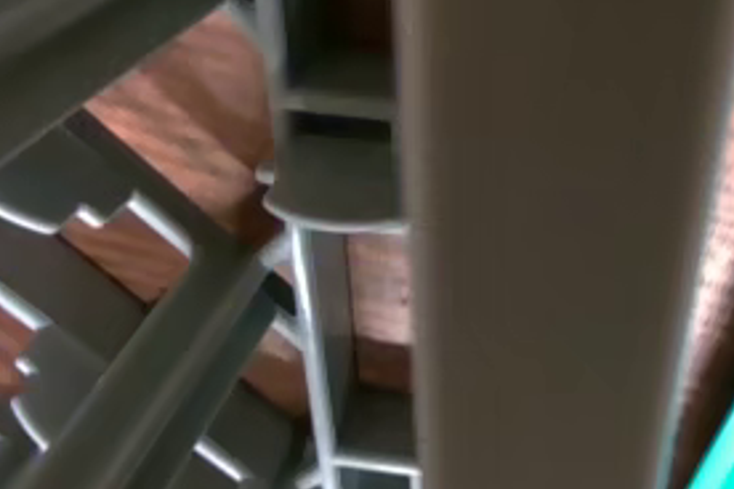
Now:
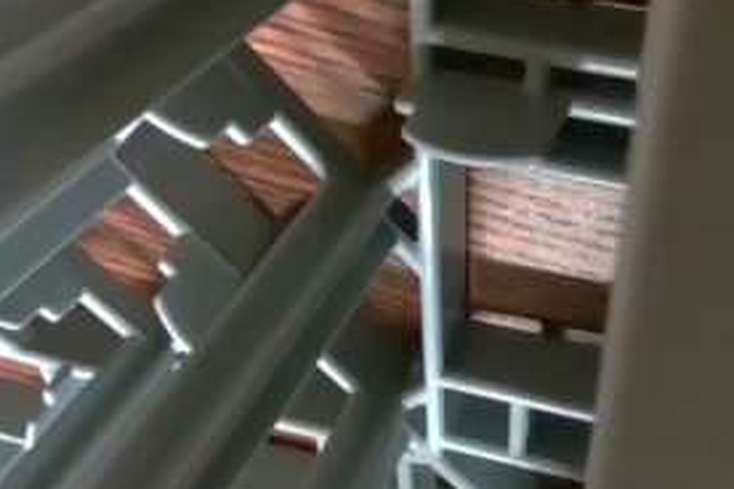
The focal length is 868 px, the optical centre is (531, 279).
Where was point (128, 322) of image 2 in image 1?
out of view
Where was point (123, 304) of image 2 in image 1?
out of view
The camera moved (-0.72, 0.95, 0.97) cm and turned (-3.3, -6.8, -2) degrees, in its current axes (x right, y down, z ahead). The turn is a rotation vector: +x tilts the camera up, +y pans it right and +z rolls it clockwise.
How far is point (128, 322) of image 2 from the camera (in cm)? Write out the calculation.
Same point in image 1: out of view, so can't triangulate
Depth by eye ≈ 17.7 cm
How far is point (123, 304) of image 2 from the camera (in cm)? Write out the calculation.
Same point in image 1: out of view, so can't triangulate
Depth by eye ≈ 18.0 cm
